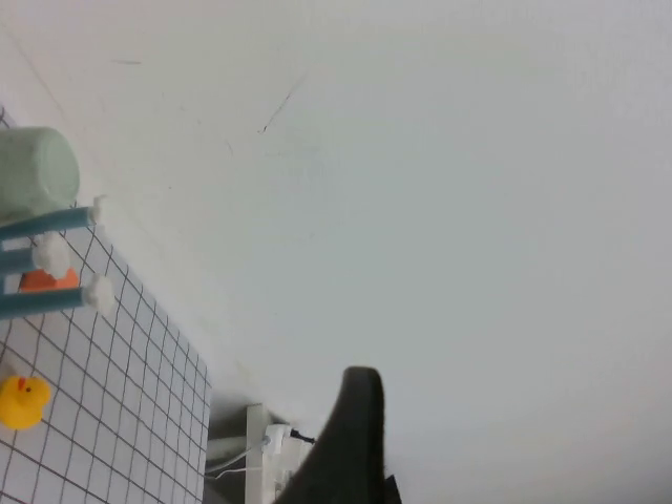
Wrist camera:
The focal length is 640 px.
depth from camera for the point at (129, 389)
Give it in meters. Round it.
0.78
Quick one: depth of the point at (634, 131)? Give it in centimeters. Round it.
67
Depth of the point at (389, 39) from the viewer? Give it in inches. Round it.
23
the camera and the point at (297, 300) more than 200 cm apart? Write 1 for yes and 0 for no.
0
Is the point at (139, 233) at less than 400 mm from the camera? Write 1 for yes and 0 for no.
0
